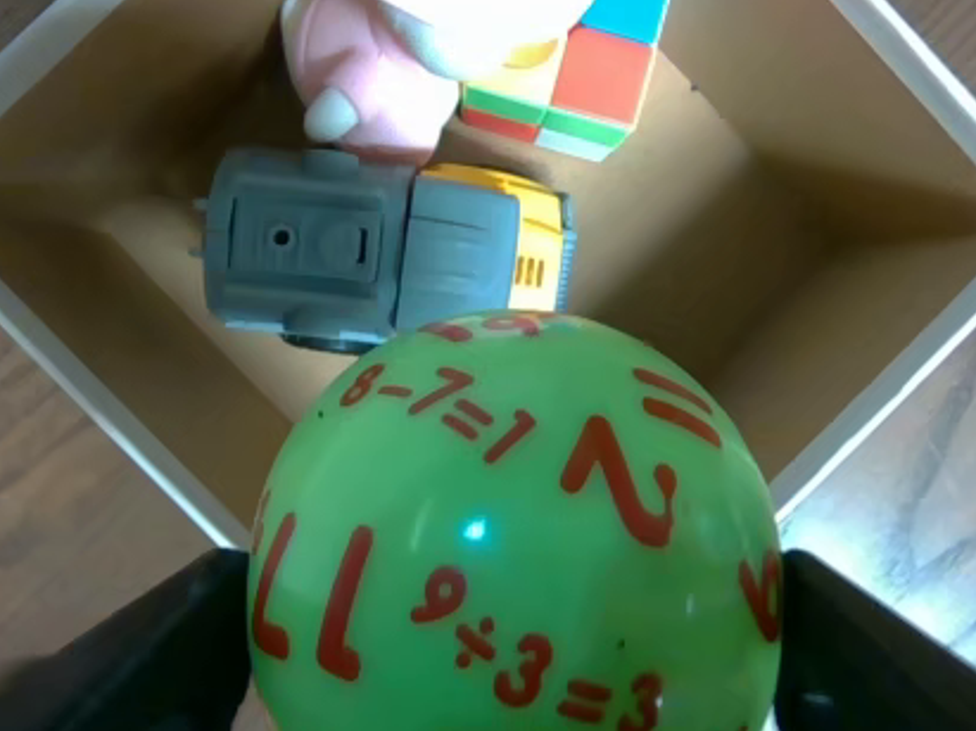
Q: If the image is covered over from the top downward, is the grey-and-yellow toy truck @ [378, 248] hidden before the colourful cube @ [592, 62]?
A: no
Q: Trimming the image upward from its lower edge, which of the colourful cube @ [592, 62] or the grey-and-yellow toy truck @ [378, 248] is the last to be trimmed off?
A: the colourful cube
